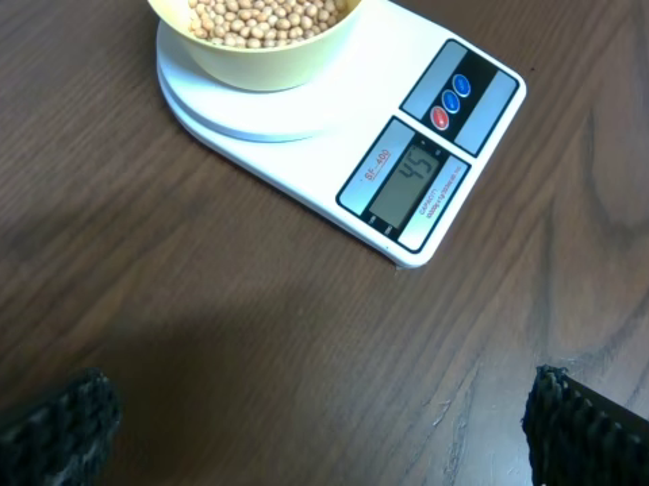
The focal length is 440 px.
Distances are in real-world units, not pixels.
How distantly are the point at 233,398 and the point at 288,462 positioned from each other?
0.042 meters

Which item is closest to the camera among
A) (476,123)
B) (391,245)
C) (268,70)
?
(268,70)

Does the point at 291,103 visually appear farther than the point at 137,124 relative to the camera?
No

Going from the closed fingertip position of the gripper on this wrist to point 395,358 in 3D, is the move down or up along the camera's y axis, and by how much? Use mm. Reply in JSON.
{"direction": "down", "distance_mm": 27}

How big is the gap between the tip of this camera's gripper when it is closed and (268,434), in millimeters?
141

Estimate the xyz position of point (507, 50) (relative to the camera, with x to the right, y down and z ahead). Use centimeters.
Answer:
(12.9, -13.6, 30.8)

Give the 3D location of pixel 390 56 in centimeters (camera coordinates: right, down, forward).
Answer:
(4.1, -11.7, 27.4)

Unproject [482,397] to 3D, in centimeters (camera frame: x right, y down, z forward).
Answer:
(8.2, 8.0, 22.7)

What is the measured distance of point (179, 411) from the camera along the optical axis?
0.222 m

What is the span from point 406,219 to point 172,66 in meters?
0.162

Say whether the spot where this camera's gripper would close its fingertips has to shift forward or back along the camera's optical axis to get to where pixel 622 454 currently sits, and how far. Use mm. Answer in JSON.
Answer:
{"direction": "back", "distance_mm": 25}

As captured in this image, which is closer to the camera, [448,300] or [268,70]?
[268,70]

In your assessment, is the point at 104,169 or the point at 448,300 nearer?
the point at 448,300

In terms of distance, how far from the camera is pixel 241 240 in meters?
0.255

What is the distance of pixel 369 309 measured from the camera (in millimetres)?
242

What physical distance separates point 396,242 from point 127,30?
244 mm

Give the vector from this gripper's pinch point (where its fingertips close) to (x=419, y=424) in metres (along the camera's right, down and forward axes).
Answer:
(0.049, 0.058, 0.126)

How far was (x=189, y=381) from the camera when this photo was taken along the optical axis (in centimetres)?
22.7

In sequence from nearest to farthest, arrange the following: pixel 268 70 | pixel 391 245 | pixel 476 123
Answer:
pixel 268 70 → pixel 391 245 → pixel 476 123

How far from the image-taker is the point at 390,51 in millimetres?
275

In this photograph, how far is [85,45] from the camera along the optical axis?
304 millimetres

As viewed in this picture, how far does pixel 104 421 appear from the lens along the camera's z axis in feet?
0.315

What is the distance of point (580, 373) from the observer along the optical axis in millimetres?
232

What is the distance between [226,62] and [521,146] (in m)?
0.188

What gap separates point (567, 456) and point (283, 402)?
0.526ft

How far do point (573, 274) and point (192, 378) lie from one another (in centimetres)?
22.0

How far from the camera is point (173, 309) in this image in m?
0.240
